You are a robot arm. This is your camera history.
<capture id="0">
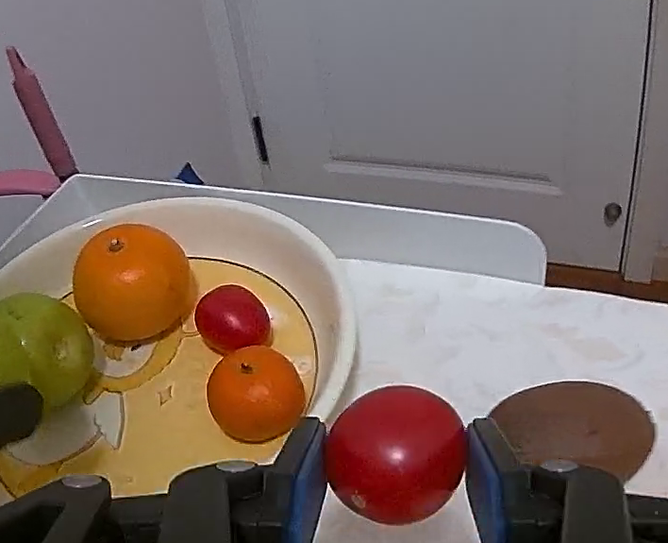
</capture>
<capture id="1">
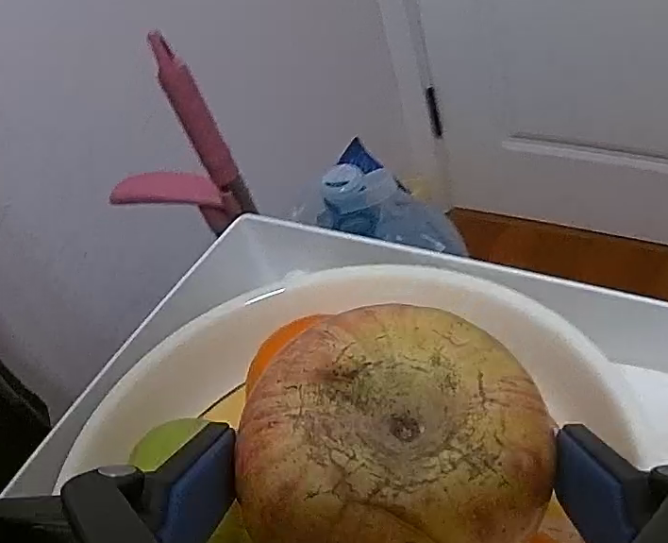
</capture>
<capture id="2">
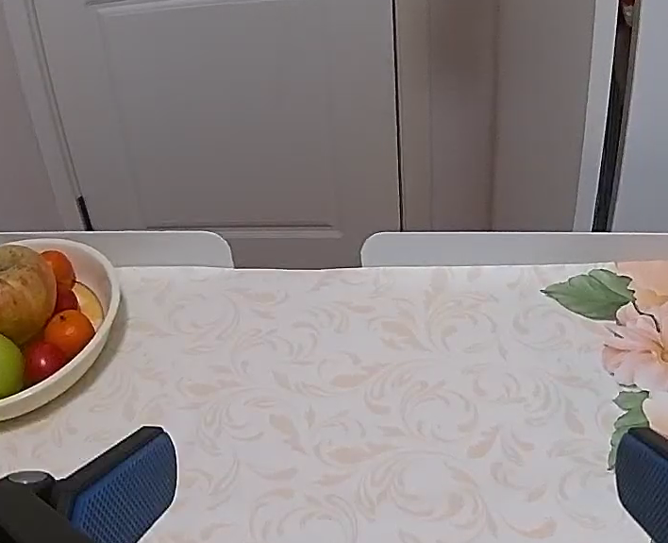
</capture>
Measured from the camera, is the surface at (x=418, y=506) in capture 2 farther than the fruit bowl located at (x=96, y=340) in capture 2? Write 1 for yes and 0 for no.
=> 0
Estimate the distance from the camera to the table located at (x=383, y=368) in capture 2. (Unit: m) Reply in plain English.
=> That's 0.473 m.
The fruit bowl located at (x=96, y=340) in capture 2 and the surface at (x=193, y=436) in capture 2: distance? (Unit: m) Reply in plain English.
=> Somewhere around 0.100 m.
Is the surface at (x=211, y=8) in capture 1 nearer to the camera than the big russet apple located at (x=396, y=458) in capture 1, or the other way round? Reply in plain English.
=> Pretty sure it's the big russet apple located at (x=396, y=458) in capture 1.
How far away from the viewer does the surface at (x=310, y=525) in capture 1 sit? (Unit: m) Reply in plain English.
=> Around 0.113 m.
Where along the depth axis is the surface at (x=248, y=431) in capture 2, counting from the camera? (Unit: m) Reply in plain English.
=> It's 0.436 m away.
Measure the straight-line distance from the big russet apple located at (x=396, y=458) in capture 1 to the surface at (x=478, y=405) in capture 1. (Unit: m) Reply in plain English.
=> Best guess: 0.018 m.
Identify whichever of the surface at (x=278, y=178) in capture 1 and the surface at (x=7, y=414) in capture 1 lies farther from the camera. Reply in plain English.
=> The surface at (x=278, y=178) in capture 1, I'd say.
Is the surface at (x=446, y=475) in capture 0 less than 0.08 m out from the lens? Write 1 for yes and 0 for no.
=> 0
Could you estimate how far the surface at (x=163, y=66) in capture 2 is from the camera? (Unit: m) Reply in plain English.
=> 1.405 m, roughly.
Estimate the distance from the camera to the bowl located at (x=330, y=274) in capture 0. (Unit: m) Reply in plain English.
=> About 0.313 m.
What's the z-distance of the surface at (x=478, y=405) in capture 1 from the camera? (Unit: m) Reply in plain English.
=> 0.121 m or so.
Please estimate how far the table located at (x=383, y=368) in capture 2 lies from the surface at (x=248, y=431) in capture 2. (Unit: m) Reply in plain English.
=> It comes to 0.101 m.
